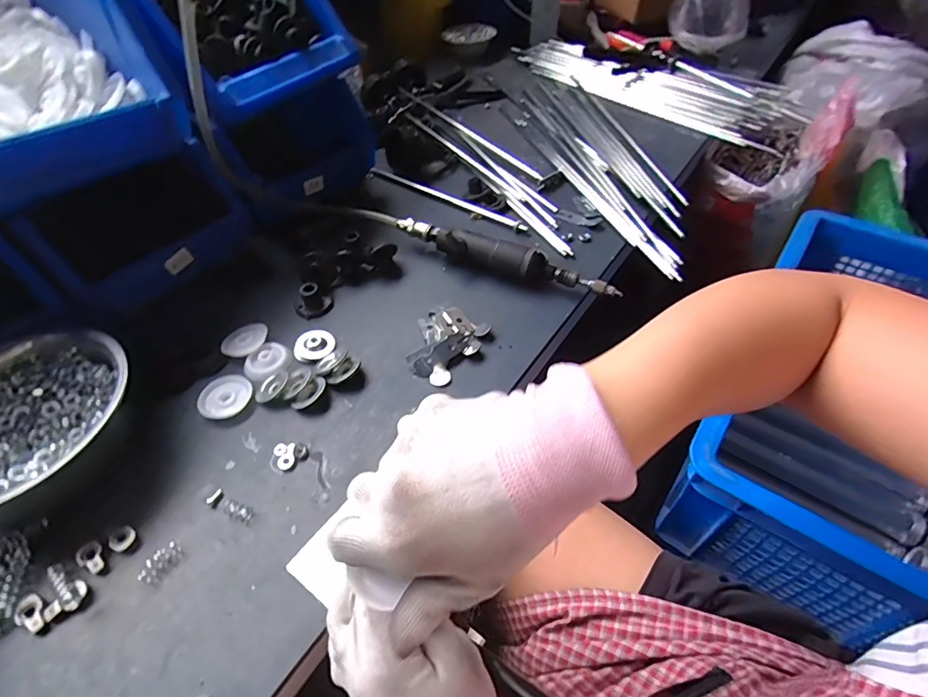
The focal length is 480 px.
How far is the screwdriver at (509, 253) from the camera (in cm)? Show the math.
Edges: (409, 235), (614, 286)
Real size across the line of sight: about 25.1 cm
Size in the image = sqrt((614 - 409)^2 + (286 - 235)^2) = 211 px
Depth = focal length * real size / size in the image = 480 * 25.1 / 211 = 57.1 cm
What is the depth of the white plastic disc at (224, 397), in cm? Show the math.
Edges: (197, 397), (251, 397)
Real size across the line of sight: about 5.3 cm
Size in the image = 251 - 197 = 54 px
Depth = focal length * real size / size in the image = 480 * 5.3 / 54 = 47.1 cm
